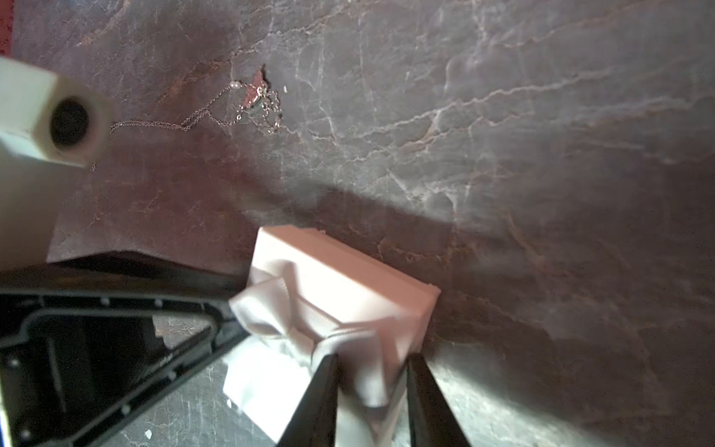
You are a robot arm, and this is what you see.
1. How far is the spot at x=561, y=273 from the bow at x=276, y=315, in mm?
104 mm
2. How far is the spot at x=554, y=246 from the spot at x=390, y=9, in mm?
118 mm
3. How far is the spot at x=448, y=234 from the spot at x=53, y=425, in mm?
148 mm
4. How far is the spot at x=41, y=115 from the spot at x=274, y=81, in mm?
97 mm
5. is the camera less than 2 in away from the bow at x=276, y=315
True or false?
false
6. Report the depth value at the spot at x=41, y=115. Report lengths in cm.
10.5 cm
